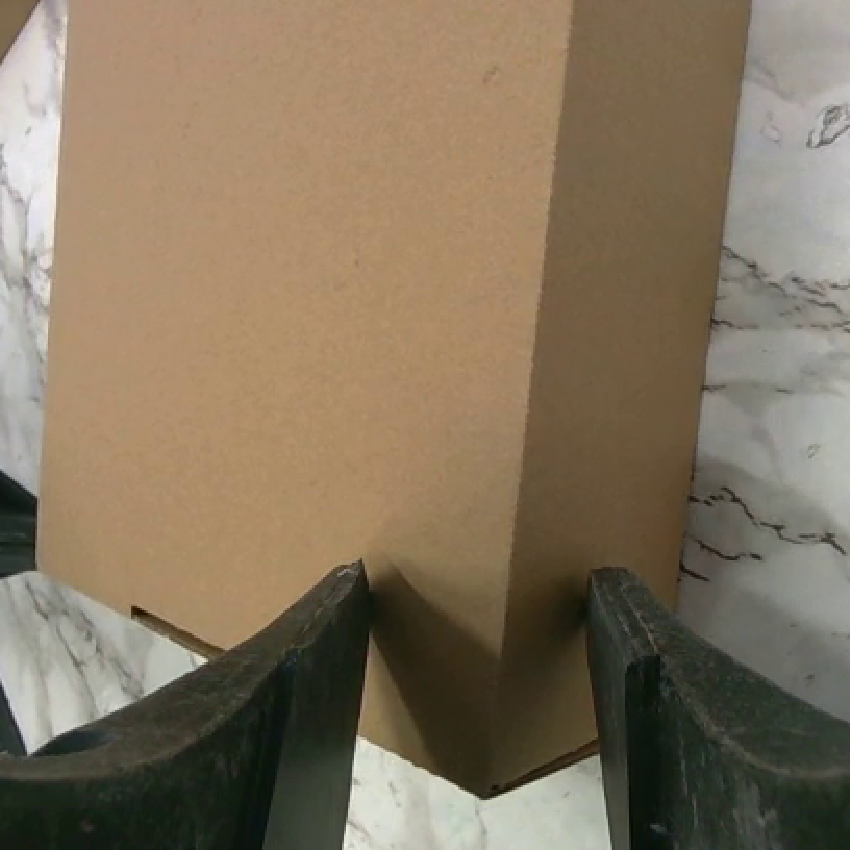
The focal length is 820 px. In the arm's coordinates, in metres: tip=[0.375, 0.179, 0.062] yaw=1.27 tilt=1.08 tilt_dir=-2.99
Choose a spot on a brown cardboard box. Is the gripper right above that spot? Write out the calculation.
Brown cardboard box: at (386, 228)
Spot straight below the gripper: (481, 581)
Offset right in the picture ≈ -0.010 m
Offset up in the picture ≈ 0.064 m
Picture right, in the arm's axes = (cos(yaw), sin(yaw)) = (cos(1.27), sin(1.27)) = (0.296, 0.955)
Picture up, in the arm's axes = (-sin(yaw), cos(yaw)) = (-0.955, 0.296)
Move = offset right * picture right + offset up * picture up = -0.010 * (0.296, 0.955) + 0.064 * (-0.955, 0.296) = (-0.064, 0.009) m
Target = tip + move = (0.375, 0.179) + (-0.064, 0.009) = (0.311, 0.188) m
Distance to move = sqrt((-0.064)^2 + 0.009^2) = 0.065 m
Lined up (within 0.02 m)? 0.065 >= 0.02, so no
